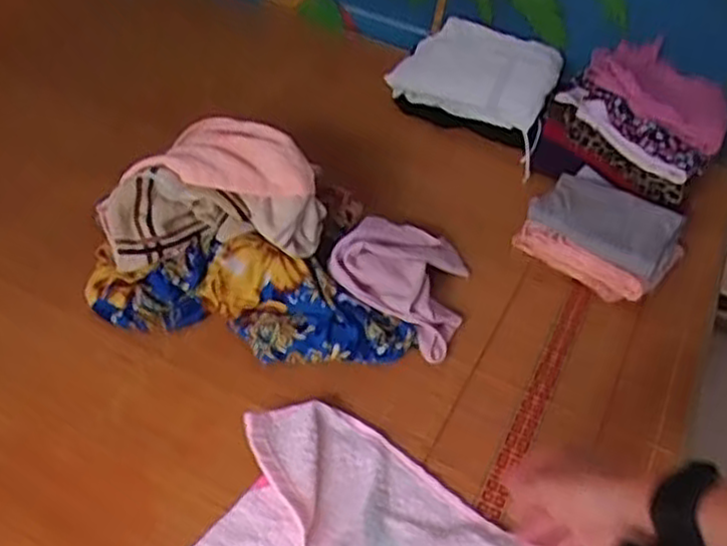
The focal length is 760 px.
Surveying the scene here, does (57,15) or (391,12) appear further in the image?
(57,15)

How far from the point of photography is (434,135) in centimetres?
121.1

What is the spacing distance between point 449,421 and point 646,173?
54.5 centimetres

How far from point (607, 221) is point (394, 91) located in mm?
429

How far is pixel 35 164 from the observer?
106.6 centimetres

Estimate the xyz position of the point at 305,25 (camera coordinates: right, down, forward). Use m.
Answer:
(-0.106, -0.455, 1.399)

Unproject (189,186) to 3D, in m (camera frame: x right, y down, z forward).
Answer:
(-0.204, -0.102, 0.891)

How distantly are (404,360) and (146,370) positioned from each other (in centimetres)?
29.5

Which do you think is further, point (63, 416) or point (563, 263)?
point (563, 263)

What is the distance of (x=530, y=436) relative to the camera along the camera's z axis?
0.84 metres

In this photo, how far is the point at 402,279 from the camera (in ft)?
3.11

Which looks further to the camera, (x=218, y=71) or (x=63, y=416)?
(x=218, y=71)

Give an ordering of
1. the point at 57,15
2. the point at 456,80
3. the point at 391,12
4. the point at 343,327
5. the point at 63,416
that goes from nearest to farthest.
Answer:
1. the point at 63,416
2. the point at 343,327
3. the point at 456,80
4. the point at 391,12
5. the point at 57,15

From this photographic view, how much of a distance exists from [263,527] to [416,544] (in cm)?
14.6

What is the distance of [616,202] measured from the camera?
1092 mm

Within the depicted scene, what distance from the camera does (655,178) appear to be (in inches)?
45.10

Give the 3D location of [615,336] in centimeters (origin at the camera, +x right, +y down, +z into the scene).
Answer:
(32.6, 8.3, 98.7)

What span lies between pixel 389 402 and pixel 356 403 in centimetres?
3.6

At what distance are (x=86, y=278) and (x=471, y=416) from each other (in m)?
0.48

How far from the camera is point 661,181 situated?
3.765ft

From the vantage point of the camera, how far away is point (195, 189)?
891 millimetres

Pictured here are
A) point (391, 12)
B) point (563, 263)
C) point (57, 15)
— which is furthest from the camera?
point (57, 15)

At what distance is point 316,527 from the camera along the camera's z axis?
2.396ft
